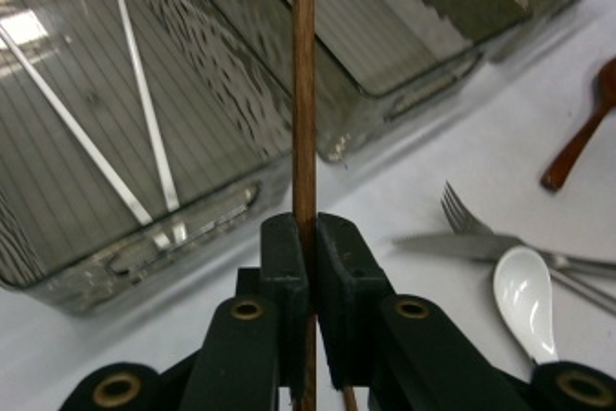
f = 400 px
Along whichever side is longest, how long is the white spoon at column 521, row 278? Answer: Around 2.5 inches
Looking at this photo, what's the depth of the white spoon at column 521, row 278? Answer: Around 10.0 inches
